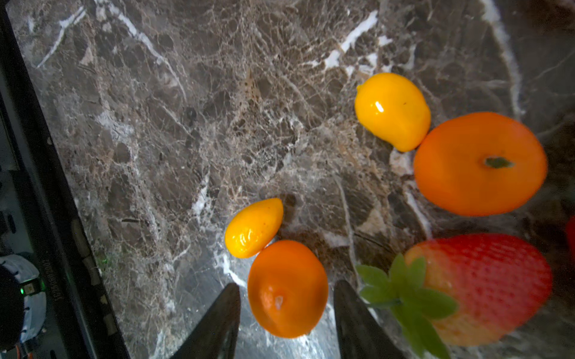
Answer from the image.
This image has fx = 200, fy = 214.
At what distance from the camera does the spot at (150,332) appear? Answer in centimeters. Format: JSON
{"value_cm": 15.1}
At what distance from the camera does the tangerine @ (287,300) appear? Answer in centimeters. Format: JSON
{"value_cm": 8.7}
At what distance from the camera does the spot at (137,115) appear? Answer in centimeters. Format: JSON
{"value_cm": 15.5}
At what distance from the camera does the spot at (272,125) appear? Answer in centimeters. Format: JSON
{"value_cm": 12.9}
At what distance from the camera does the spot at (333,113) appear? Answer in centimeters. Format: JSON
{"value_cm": 12.0}
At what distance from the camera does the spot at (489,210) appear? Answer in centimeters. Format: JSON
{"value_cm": 8.2}
